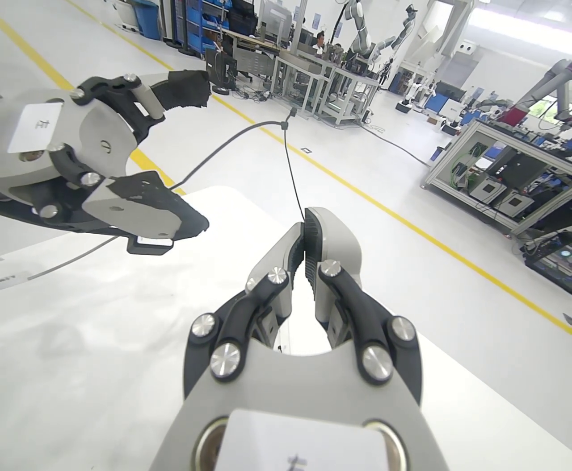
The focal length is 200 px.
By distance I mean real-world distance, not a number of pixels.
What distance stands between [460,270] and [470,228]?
0.92 m

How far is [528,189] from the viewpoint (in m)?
2.39

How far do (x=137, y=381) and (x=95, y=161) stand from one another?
26.8 cm

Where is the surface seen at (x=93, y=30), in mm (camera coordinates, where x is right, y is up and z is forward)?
(-3360, 3038, 3150)

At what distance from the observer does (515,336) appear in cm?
144.4

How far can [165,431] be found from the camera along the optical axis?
0.22m

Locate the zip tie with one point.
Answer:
(284, 125)

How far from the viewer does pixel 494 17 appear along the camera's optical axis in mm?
4072

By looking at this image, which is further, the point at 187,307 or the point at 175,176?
the point at 175,176

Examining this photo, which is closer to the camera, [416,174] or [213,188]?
[213,188]

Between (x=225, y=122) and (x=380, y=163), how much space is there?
7.400 ft

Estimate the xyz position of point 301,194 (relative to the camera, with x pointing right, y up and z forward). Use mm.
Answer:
(-17, 239, 1881)

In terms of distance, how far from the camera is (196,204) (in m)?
0.48

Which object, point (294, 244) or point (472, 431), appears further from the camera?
point (472, 431)

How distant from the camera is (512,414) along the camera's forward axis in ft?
1.15

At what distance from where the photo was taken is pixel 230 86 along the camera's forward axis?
10.639 ft

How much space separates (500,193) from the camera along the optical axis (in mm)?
2451

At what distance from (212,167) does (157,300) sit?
5.448 ft
